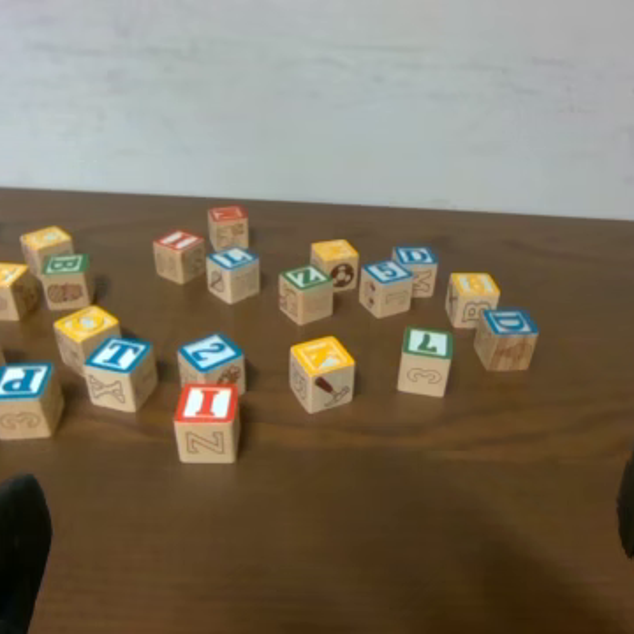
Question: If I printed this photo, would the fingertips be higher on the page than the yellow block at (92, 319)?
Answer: No.

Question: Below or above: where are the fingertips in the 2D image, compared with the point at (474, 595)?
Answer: Above.

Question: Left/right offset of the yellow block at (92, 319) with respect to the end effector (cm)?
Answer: Left by 14.9 cm.

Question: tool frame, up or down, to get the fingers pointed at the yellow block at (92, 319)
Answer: Down.

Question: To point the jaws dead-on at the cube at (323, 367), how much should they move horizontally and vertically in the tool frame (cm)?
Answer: Left by 0.4 cm; down by 9.2 cm.

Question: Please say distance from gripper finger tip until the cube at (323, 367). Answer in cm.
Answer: 23.4 cm.

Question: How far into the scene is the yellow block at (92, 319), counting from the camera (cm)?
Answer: 35.7 cm.

